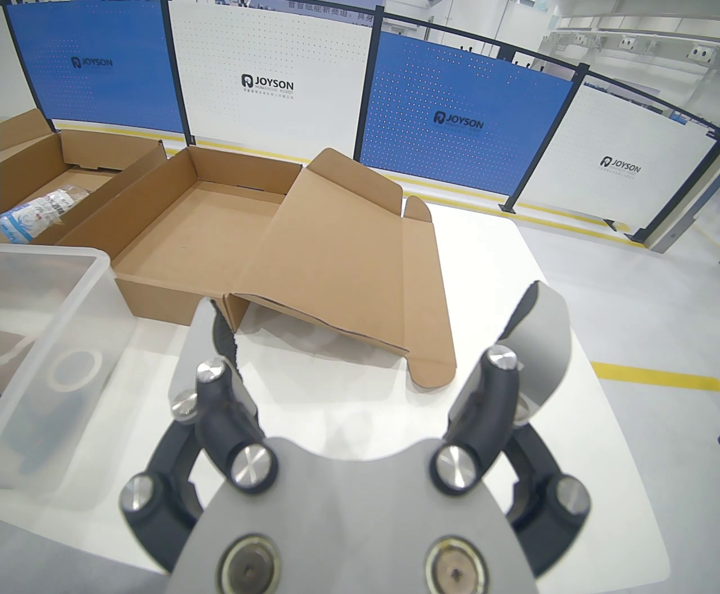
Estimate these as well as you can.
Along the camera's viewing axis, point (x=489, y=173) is 2.346 m out.
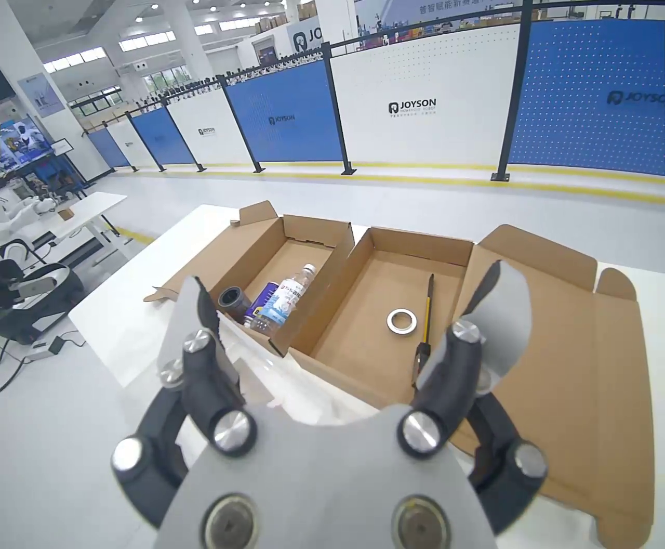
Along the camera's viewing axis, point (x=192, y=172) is 4.317 m out.
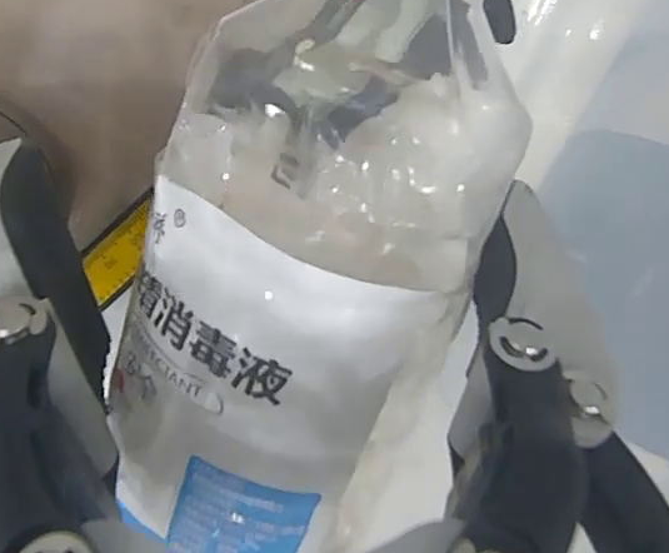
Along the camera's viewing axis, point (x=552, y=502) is 0.079 m out.
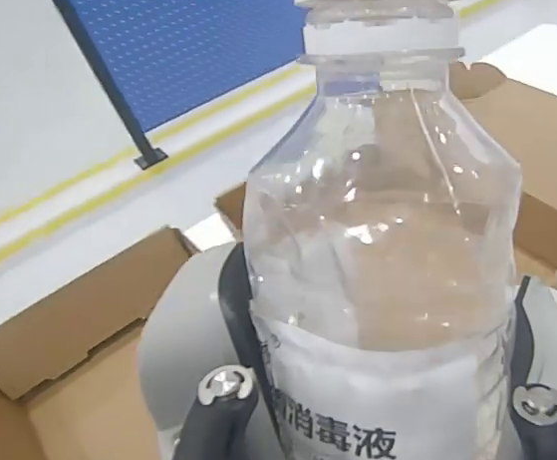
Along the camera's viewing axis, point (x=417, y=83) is 0.097 m out.
